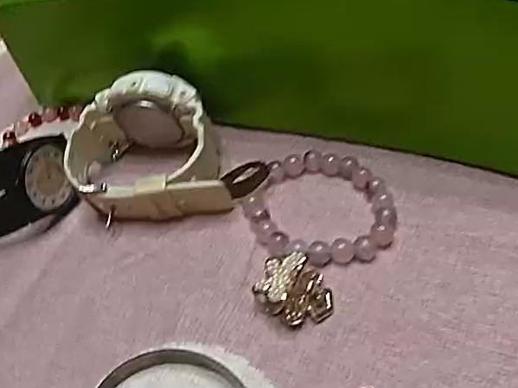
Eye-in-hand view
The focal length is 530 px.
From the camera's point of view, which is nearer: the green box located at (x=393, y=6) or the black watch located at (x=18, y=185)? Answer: It looks like the green box is nearer.
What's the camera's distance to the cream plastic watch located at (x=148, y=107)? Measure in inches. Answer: The camera is 8.2in from the cream plastic watch located at (x=148, y=107).
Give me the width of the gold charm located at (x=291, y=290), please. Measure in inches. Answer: Around 0.8in across.
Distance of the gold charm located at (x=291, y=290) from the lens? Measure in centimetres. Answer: 16.4cm, roughly.
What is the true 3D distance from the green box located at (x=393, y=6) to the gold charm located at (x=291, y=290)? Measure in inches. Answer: Estimated: 3.8in.
